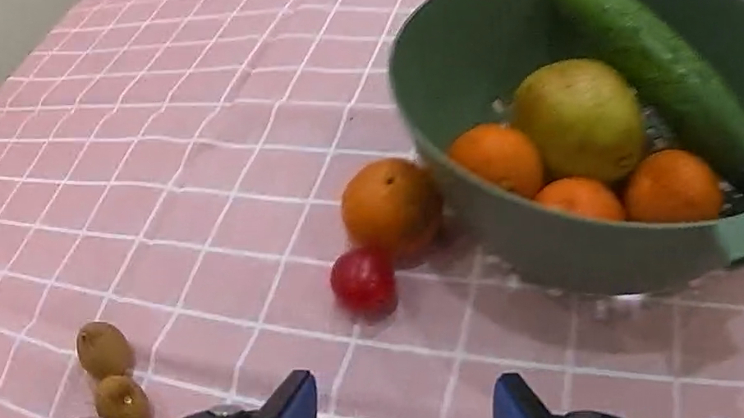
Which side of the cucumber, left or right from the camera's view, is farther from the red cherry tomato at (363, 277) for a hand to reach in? right
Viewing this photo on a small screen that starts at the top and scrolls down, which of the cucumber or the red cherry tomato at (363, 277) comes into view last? the red cherry tomato
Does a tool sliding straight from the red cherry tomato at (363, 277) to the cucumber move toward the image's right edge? yes
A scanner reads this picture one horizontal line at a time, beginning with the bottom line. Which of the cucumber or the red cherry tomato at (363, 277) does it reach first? the red cherry tomato
